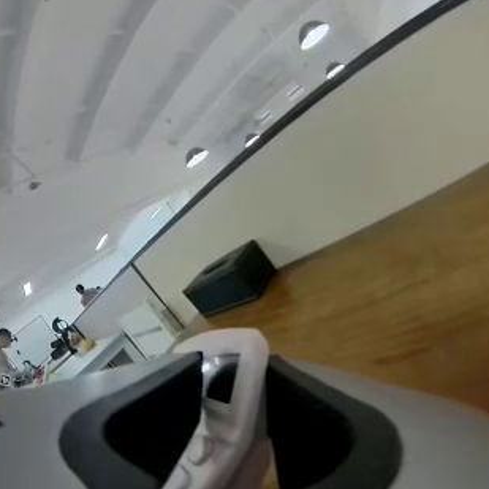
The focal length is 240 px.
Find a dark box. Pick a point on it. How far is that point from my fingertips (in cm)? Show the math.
Where the fingertips would meet: pixel (221, 346), depth ≈ 10.7 cm
Dark box: pixel (230, 274), depth ≈ 50.0 cm
Forward = object depth − fingertip depth = 50.0 − 10.7 = 39.3 cm
Right of the fingertips ≈ -0.7 cm
Down from the fingertips ≈ 3.3 cm
Straight-line distance = √(forward² + right² + down²) = √(39.3² + (-0.7)² + 3.3²) = 39.4 cm
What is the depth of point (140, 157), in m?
4.854
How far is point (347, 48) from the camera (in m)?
3.567
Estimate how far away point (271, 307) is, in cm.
43.3
